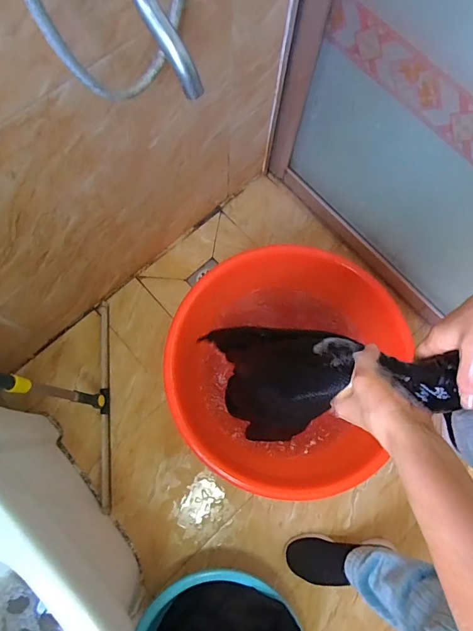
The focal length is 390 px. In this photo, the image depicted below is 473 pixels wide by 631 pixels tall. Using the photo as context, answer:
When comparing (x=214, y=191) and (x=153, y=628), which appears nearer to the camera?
(x=153, y=628)

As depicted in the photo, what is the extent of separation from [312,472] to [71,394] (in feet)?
1.746

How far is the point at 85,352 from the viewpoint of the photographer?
989 millimetres

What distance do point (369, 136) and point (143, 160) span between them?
17.20 inches

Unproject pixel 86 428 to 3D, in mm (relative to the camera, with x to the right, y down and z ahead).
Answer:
(-357, 269, 938)

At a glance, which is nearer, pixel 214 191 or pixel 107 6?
pixel 107 6

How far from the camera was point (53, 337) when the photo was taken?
1.006 meters

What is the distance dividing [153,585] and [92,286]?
0.693 meters

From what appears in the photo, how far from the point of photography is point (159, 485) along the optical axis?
922 mm

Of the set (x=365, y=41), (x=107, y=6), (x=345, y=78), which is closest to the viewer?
(x=107, y=6)

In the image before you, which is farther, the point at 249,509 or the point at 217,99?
the point at 249,509

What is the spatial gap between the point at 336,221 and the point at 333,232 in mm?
34

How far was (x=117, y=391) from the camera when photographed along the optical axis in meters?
0.965

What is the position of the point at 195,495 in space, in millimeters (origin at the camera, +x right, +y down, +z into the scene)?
(-96, 419, 919)

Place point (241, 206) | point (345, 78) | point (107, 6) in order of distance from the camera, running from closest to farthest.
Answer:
1. point (107, 6)
2. point (345, 78)
3. point (241, 206)

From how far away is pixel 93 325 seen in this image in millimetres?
1003

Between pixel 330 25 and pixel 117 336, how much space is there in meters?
0.785

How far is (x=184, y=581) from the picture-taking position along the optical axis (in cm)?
77.6

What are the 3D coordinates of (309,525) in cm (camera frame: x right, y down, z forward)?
(16.8, 48.5, 91.1)

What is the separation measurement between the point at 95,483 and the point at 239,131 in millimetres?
861

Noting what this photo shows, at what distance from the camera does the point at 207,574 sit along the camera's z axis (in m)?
0.786

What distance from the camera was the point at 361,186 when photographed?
89.0 cm

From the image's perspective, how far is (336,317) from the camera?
0.940 m
